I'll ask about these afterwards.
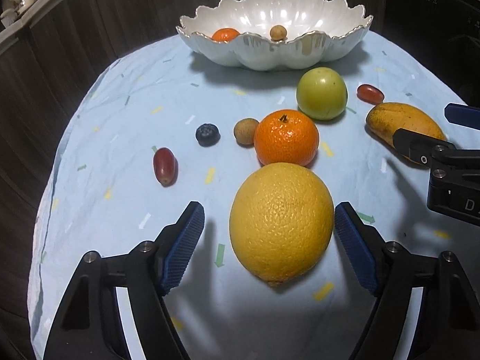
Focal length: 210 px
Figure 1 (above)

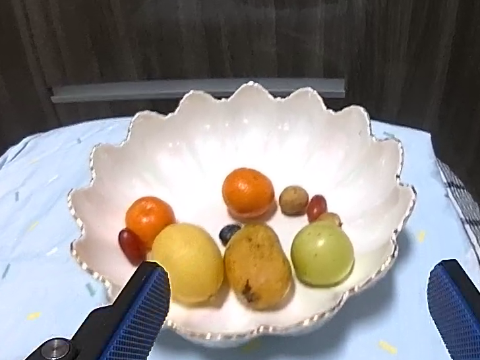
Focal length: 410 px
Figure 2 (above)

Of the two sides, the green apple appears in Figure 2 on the right.
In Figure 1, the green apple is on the right.
